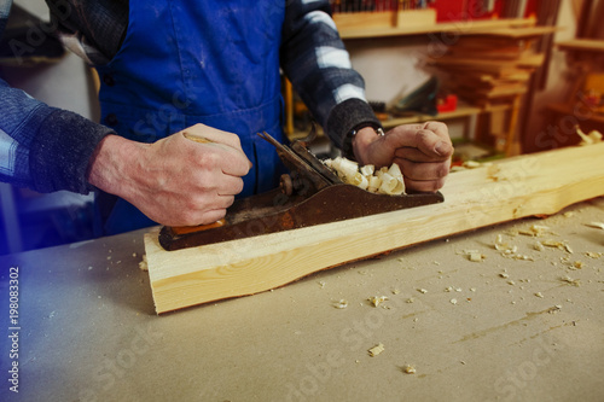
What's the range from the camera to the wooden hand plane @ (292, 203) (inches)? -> Around 27.3in.
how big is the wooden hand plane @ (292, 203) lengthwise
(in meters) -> Around 0.340m.
